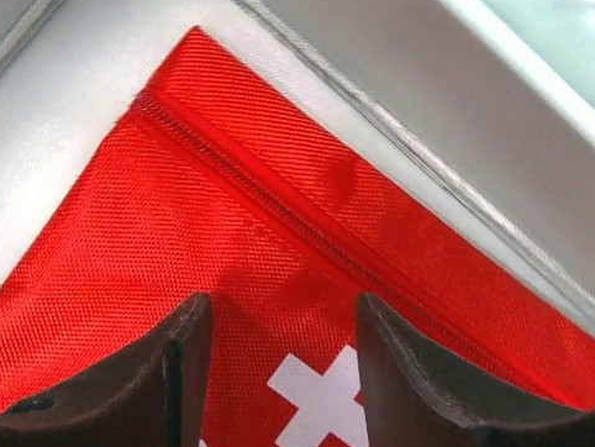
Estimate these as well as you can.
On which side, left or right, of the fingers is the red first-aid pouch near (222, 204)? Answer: Should be left.
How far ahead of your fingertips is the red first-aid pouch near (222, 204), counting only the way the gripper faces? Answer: 2.2cm in the pointing direction.
